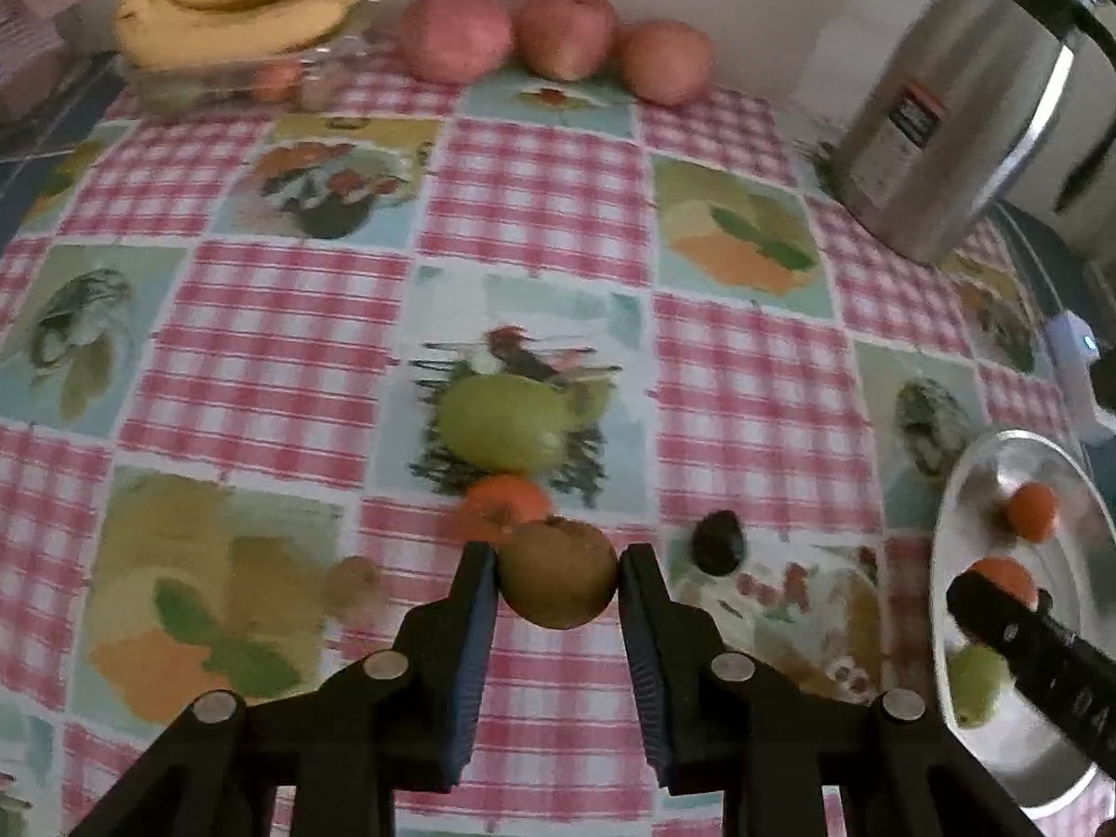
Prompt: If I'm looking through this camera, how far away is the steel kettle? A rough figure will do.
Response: roughly 246 millimetres

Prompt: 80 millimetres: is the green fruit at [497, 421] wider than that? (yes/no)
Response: no

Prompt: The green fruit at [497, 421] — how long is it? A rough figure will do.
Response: roughly 51 millimetres

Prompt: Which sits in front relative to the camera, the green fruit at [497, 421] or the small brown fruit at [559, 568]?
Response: the small brown fruit

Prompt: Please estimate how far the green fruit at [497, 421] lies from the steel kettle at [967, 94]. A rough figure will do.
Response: roughly 347 millimetres

